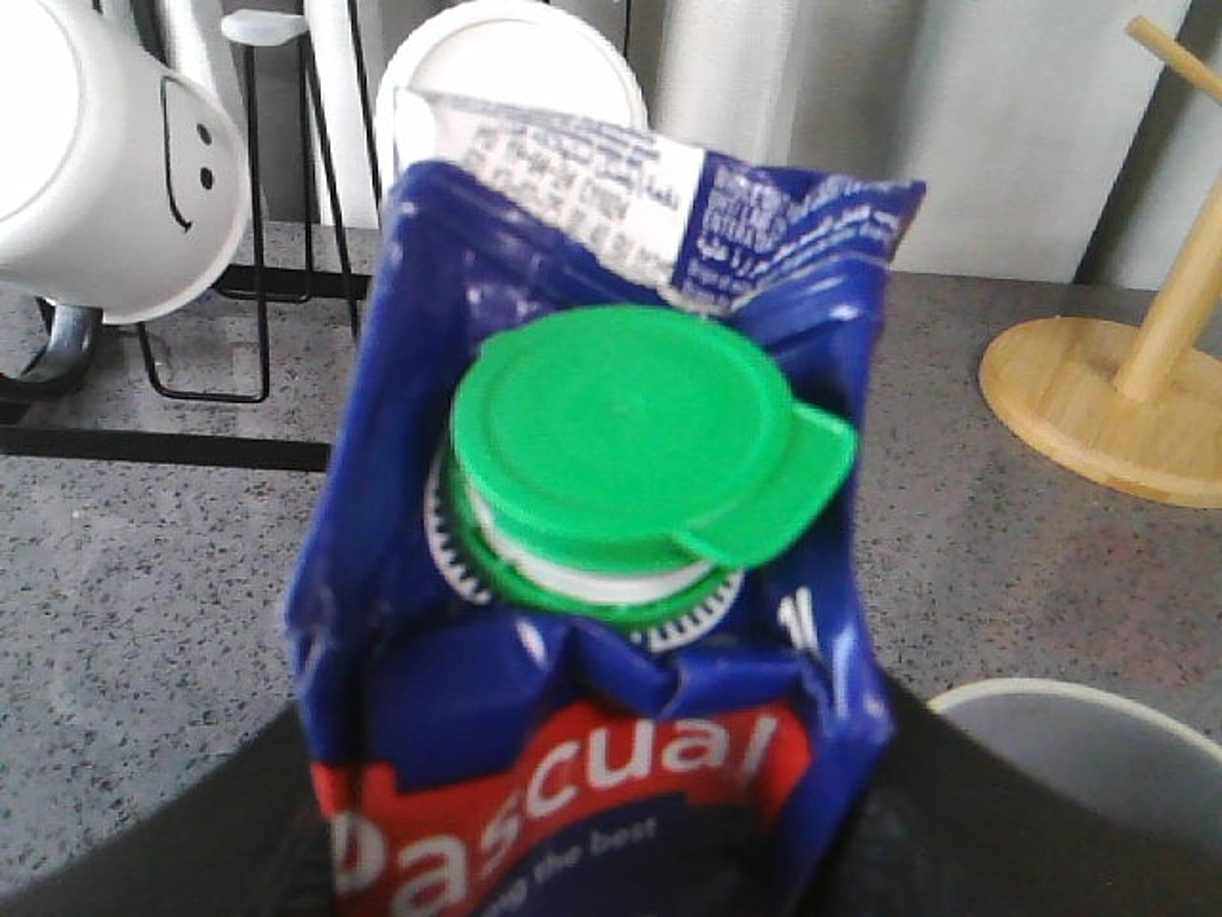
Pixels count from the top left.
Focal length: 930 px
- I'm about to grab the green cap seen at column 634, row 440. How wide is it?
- 3.1 centimeters
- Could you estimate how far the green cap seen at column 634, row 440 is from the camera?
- 7.3 centimeters
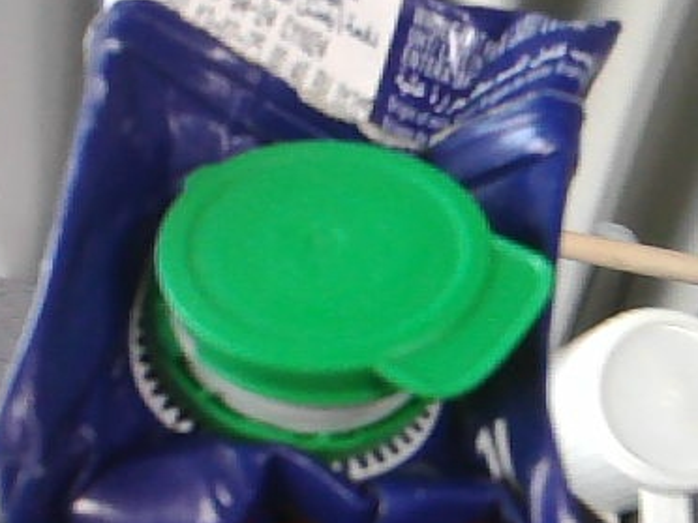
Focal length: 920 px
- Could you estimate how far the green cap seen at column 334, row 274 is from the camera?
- 7.2 centimeters
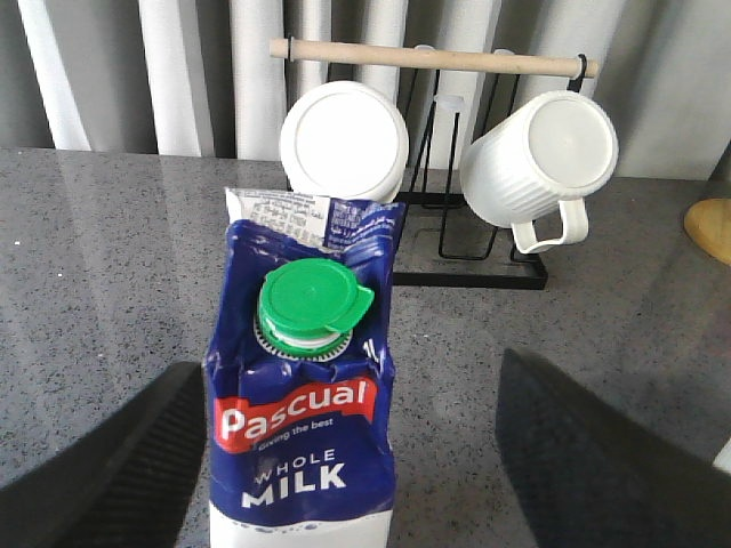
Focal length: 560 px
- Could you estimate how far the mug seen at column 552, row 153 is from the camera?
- 37.2 centimeters
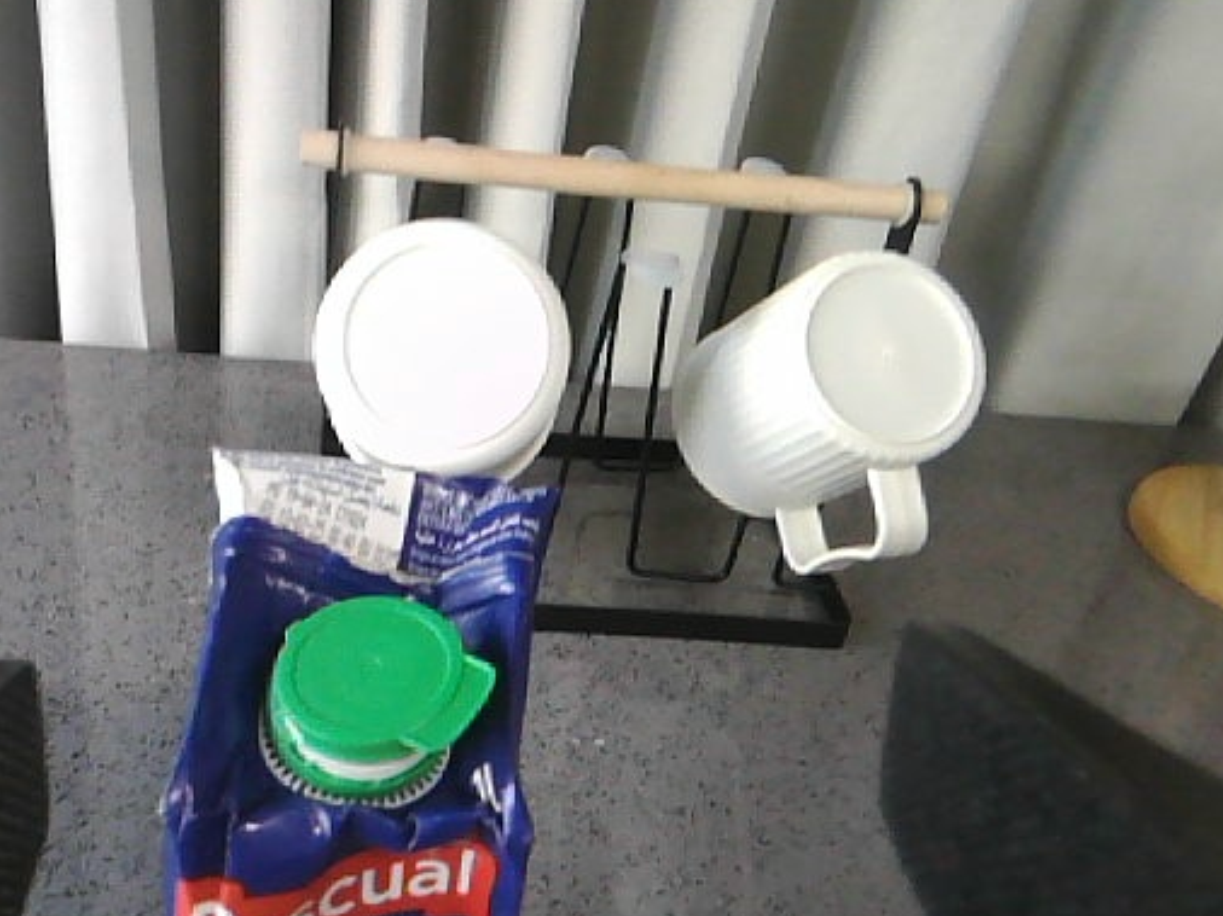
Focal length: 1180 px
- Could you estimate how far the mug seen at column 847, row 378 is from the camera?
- 39.5 centimeters
